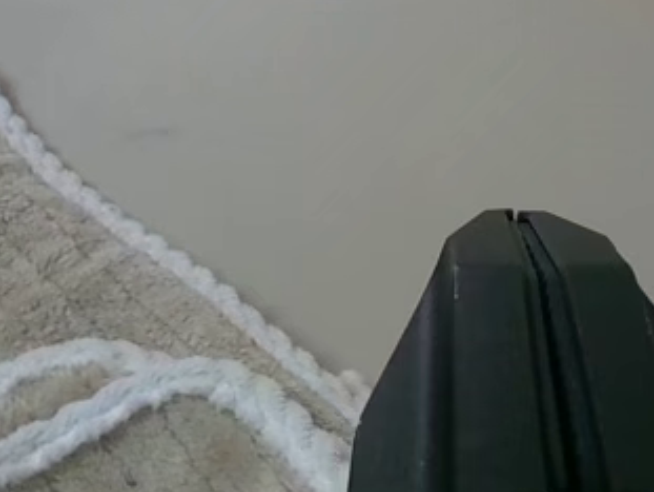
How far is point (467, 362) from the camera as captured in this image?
66mm

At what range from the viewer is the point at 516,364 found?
0.066 metres

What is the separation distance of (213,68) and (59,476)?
158 millimetres

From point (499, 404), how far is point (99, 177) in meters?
0.214

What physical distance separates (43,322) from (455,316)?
16.5 centimetres

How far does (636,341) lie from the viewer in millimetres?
68

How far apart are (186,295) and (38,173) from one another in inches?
2.63

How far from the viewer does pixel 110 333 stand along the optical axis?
21.3cm

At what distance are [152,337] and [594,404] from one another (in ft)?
0.532

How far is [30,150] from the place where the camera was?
26.2 centimetres

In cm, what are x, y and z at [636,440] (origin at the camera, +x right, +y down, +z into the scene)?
(2.3, 1.4, 6.1)

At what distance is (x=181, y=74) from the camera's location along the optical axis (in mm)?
296

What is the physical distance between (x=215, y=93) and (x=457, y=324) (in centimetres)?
23.4

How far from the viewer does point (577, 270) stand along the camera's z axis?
0.241 ft

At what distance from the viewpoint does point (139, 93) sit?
0.946 feet

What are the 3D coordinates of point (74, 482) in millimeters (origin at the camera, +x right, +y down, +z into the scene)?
(-52, 49, 189)

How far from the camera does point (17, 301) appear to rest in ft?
0.717

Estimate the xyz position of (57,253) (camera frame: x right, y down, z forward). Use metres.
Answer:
(-0.070, 0.001, 0.231)
